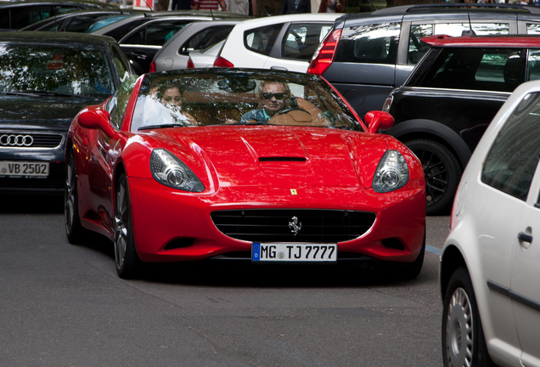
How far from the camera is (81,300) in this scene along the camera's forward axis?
10381 millimetres

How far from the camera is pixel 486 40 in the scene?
16.1 metres

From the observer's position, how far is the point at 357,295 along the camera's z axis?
10854mm

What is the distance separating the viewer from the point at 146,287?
1108 cm

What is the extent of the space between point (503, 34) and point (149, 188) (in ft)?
25.5

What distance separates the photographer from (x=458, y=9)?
20.0 metres

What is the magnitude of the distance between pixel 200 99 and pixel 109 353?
15.9ft

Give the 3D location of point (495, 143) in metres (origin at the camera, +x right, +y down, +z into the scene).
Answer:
(0.96, -0.17, 7.48)

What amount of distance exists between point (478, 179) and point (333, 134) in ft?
15.9

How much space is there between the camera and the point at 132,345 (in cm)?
862

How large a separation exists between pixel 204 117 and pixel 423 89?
4498 mm

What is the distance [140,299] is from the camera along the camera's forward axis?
10.4 m

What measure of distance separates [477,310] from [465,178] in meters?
1.03

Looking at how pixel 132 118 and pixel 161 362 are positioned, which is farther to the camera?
pixel 132 118

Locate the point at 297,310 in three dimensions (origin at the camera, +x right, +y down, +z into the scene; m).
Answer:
(0.16, 0.73, 10.03)

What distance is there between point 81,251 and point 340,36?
7.07m

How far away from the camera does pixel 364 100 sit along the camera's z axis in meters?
19.4

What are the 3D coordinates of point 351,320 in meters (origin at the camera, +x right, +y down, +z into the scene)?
(0.45, 0.75, 9.63)

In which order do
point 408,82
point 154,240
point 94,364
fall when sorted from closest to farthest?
1. point 94,364
2. point 154,240
3. point 408,82

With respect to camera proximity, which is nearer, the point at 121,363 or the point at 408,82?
the point at 121,363

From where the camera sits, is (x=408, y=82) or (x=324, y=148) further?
(x=408, y=82)

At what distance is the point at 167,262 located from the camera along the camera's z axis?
36.3 ft

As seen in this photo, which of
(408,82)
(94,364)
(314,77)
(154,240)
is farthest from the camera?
(408,82)
